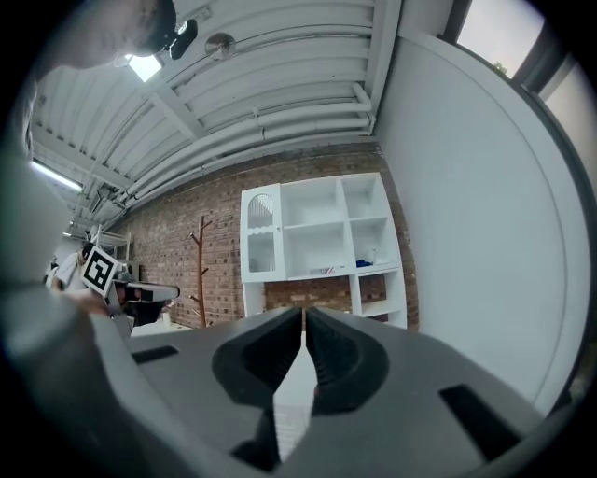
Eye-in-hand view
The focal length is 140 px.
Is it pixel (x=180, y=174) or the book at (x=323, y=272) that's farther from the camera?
Farther: pixel (x=180, y=174)

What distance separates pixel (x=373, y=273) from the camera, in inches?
Its depth is about 30.2 inches.

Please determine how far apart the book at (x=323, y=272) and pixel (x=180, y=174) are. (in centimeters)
Looks like 216.1 centimeters.

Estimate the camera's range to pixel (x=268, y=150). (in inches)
Somewhere near 56.9 inches.

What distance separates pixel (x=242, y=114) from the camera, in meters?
About 1.201 meters from the camera.

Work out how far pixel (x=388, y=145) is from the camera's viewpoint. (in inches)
Estimated at 44.4 inches.

